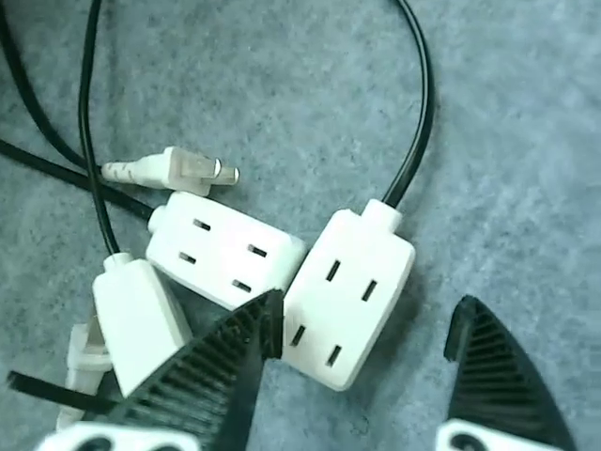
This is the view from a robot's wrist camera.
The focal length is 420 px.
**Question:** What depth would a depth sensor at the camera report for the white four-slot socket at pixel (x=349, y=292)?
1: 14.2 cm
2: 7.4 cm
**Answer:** 1

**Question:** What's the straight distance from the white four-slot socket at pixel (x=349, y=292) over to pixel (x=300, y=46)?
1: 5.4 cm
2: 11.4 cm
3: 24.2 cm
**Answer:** 2

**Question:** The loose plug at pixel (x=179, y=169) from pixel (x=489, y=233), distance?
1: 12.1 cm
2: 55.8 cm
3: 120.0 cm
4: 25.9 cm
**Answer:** 1

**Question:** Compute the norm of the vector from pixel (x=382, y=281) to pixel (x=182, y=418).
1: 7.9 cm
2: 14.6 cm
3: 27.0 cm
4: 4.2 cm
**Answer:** 1

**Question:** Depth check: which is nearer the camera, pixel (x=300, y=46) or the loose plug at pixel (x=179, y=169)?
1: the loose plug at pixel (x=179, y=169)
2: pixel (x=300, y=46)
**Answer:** 1

